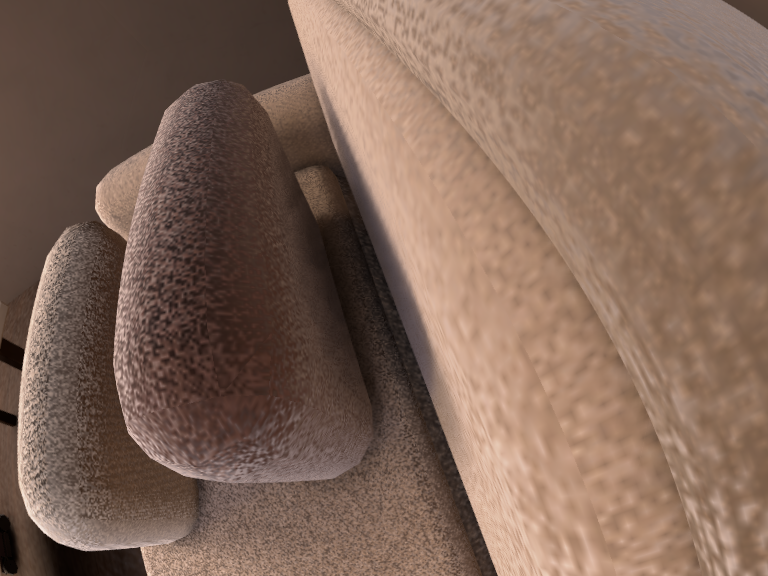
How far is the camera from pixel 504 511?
0.161 meters

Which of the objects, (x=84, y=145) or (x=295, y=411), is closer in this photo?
(x=295, y=411)

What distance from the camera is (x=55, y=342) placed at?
0.355 m

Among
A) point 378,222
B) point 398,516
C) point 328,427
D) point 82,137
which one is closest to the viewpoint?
point 328,427

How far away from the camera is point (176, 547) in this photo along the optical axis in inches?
18.06

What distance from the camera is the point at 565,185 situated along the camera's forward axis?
0.068m

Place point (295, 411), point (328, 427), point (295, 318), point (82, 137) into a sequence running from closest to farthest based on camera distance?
point (295, 411) < point (295, 318) < point (328, 427) < point (82, 137)

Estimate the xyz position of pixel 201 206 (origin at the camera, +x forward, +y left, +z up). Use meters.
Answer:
(0.258, 0.151, 0.067)

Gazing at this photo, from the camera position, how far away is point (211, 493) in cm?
51.2

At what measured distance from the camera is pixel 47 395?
0.310 metres

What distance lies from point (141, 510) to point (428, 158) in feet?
1.924

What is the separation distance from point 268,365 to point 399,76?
196 mm

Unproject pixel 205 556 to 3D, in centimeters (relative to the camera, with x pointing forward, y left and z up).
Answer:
(45.0, 32.7, -49.2)

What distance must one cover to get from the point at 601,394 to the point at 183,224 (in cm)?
28.7

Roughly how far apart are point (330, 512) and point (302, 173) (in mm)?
779

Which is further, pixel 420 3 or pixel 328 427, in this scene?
pixel 328 427

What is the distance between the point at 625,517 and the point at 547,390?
4.9 centimetres

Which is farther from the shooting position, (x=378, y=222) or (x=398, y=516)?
(x=398, y=516)

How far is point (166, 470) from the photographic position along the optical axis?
0.454m

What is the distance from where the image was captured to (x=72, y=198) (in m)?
1.628

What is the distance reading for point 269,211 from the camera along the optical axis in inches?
12.52

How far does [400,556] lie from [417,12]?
61.7 centimetres

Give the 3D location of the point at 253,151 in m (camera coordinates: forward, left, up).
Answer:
(0.345, 0.142, 0.149)
